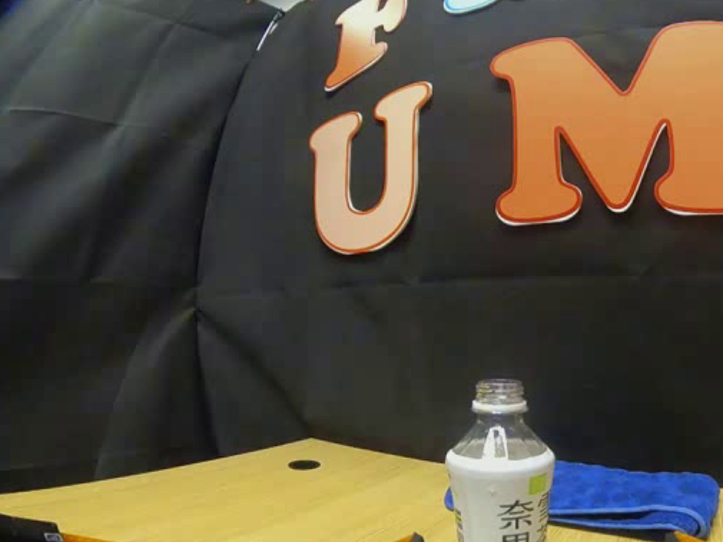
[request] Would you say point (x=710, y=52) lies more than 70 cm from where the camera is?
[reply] no
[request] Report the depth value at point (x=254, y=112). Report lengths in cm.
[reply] It's about 111.1 cm away.
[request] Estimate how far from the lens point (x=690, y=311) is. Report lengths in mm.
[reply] 385 mm from the camera.
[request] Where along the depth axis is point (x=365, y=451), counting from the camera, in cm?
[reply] Close to 70.3 cm.
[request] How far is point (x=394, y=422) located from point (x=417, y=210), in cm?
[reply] approx 35.5 cm
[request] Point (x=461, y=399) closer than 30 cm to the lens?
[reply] no
